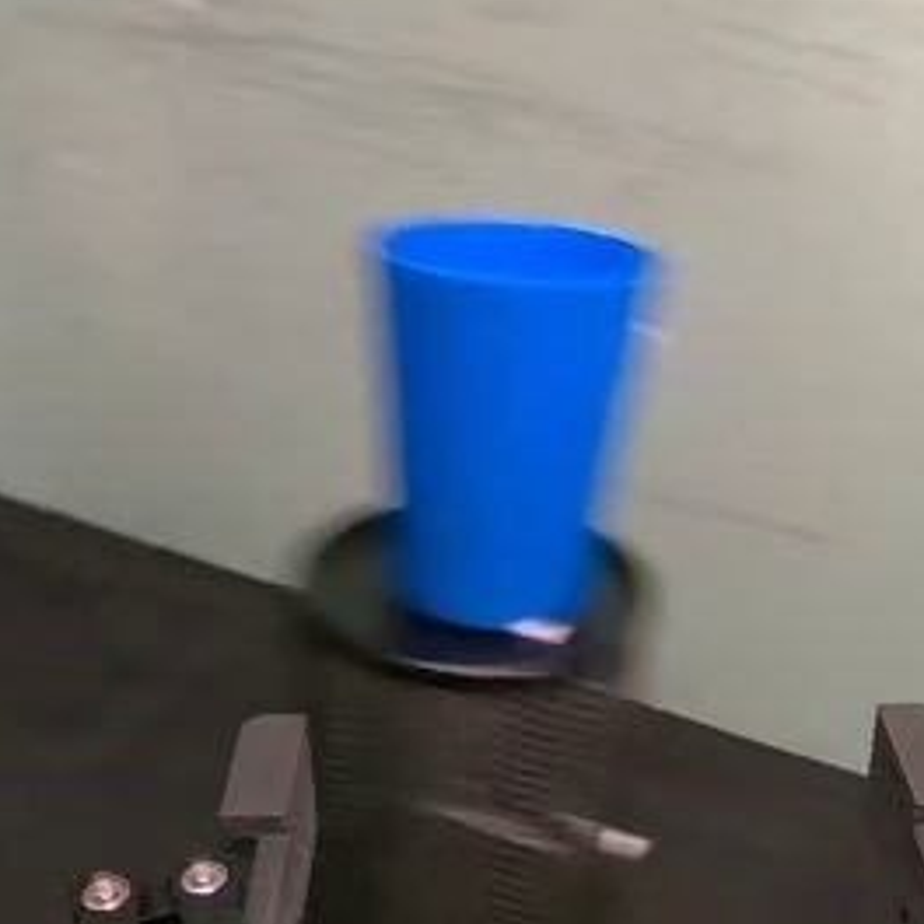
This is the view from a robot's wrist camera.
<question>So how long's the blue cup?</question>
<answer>It's 9.7 cm long.</answer>
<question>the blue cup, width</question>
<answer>About 4.9 cm, judging by the image.</answer>
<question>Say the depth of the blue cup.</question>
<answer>Looks like 28.5 cm.</answer>
